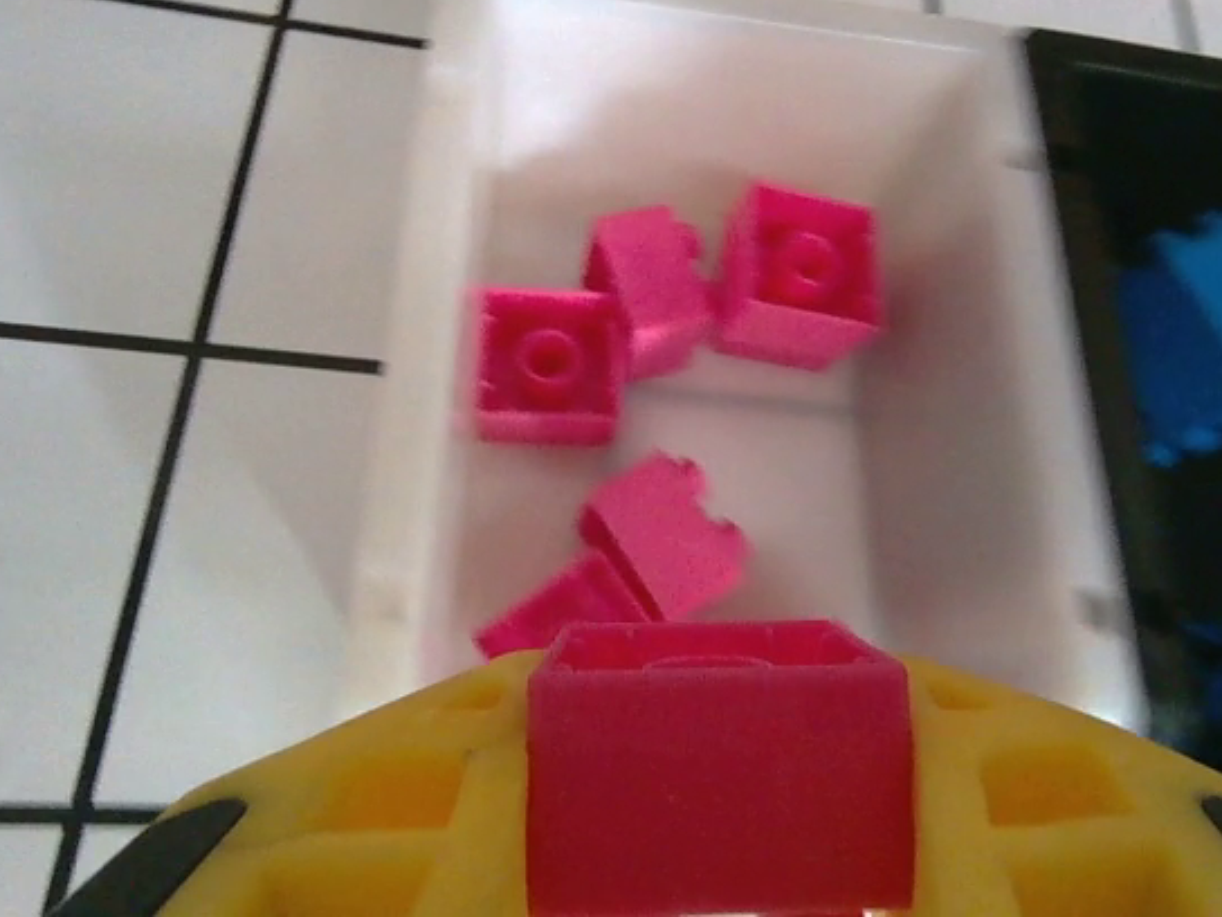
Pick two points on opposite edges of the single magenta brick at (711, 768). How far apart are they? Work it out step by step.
Actual size ≈ 2.6 cm
Edge pixels: (529, 768), (913, 768)
Size in pixels = 913 − 529 = 384 px
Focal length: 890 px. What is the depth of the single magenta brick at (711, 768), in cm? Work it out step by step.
Distance = focal length × actual size ÷ size in pixels = 890 × 2.6 ÷ 384 = 6.0 cm
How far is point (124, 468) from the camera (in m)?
0.197
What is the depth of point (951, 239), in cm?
19.0
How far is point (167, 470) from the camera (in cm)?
19.9
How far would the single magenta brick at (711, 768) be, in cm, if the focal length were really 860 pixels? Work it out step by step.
Distance = focal length × actual size ÷ size in pixels = 860 × 2.6 ÷ 384 = 5.8 cm
